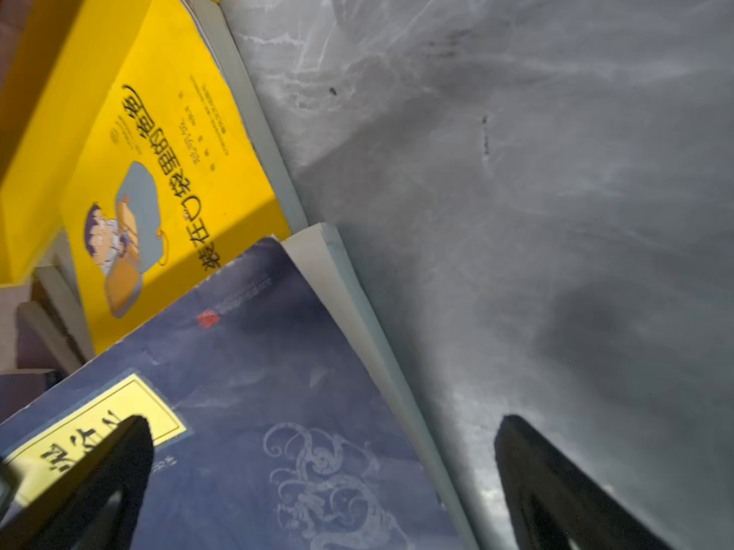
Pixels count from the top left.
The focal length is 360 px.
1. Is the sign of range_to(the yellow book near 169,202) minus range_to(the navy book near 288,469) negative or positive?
positive
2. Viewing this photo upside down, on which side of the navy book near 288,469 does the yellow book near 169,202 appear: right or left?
right
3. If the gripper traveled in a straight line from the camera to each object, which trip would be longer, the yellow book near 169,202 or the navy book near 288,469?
the yellow book
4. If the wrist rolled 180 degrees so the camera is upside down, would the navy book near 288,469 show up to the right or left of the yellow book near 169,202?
left
